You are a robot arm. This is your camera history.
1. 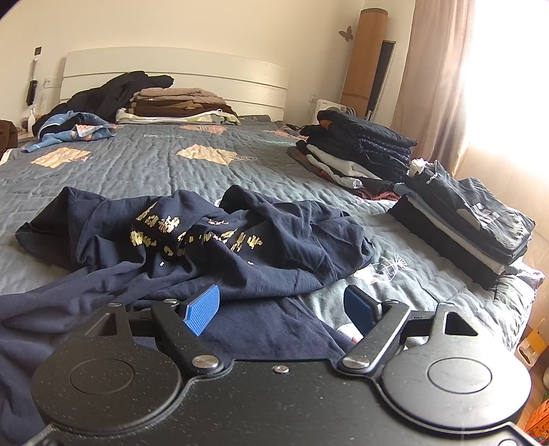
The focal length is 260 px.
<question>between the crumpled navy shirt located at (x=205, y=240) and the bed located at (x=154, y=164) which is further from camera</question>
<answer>bed</answer>
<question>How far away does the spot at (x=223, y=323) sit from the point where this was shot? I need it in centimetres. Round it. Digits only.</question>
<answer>24</answer>
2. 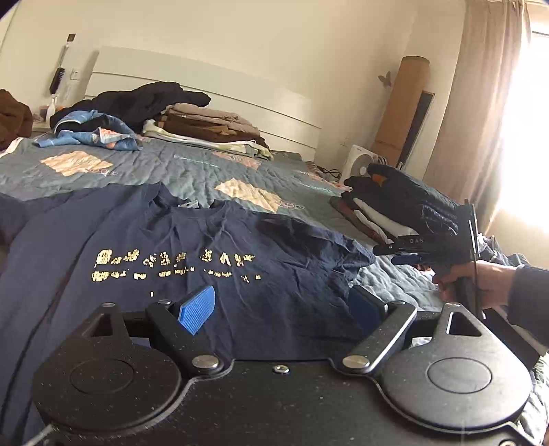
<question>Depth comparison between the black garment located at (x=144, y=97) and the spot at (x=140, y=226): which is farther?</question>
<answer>black garment located at (x=144, y=97)</answer>
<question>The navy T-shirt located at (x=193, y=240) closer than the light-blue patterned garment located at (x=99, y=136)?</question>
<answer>Yep.</answer>
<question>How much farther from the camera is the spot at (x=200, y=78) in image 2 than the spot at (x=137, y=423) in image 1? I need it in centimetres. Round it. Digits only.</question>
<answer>139</answer>
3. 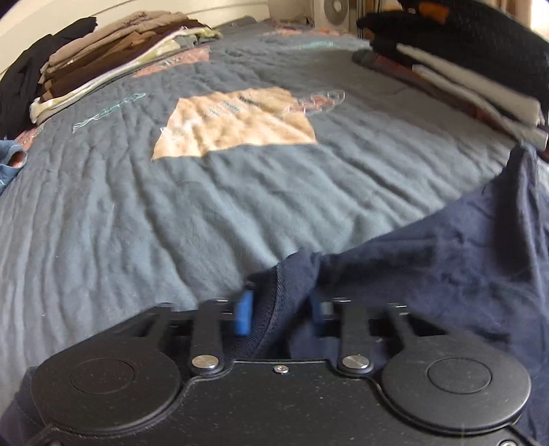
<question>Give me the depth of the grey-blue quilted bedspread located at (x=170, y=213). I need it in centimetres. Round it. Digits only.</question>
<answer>20</answer>
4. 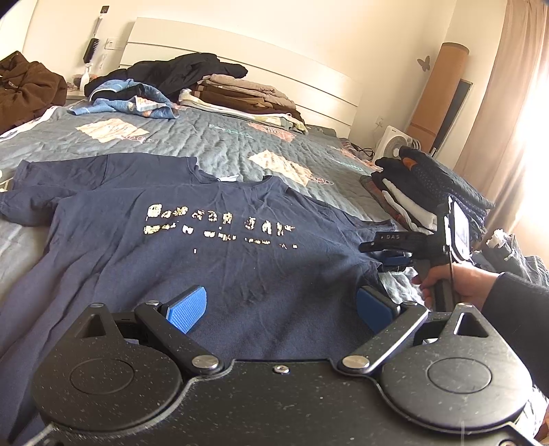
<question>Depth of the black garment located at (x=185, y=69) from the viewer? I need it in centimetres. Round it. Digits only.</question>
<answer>104</answer>
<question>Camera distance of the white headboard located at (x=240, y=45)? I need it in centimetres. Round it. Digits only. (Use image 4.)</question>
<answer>137</answer>
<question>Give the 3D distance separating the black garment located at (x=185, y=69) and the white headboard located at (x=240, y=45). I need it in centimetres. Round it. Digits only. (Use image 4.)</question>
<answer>56</answer>
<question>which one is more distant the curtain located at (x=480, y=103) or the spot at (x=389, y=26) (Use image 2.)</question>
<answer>spot at (x=389, y=26)</answer>
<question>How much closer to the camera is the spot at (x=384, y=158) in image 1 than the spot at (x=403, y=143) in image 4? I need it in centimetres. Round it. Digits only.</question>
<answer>106</answer>
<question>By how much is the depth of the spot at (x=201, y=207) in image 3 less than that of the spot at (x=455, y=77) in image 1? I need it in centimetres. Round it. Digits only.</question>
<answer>89</answer>
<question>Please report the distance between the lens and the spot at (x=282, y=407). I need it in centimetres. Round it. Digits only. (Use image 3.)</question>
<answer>5</answer>
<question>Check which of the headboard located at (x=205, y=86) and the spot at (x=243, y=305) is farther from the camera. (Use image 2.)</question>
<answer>headboard located at (x=205, y=86)</answer>
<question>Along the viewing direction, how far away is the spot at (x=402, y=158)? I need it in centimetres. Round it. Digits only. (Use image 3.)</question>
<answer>23</answer>
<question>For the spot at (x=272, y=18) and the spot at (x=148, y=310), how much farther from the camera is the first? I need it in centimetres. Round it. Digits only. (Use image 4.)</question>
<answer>124</answer>
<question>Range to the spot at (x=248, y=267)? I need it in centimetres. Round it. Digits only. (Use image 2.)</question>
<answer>38</answer>
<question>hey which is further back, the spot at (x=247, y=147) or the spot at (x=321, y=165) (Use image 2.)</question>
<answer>spot at (x=321, y=165)</answer>
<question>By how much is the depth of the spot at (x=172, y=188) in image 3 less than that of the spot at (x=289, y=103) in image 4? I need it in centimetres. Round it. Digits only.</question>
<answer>122</answer>
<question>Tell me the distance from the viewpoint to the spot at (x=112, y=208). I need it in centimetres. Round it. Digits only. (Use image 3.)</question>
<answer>21</answer>
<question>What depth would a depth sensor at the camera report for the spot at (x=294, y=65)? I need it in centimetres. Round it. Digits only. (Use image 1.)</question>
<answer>183</answer>
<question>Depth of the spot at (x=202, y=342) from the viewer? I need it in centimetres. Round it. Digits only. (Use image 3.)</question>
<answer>7</answer>
